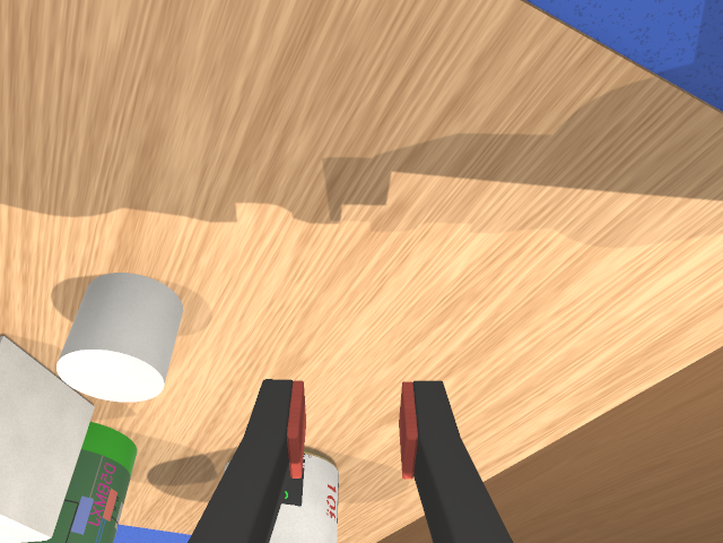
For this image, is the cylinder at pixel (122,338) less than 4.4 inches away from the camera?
No.
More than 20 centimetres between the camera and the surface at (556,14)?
No.
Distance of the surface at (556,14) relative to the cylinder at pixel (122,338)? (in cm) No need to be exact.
~16 centimetres
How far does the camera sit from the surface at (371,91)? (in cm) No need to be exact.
It's roughly 15 centimetres from the lens.
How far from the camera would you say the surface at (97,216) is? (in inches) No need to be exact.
8 inches, roughly.
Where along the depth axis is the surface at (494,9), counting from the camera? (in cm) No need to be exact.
It's 14 centimetres away.
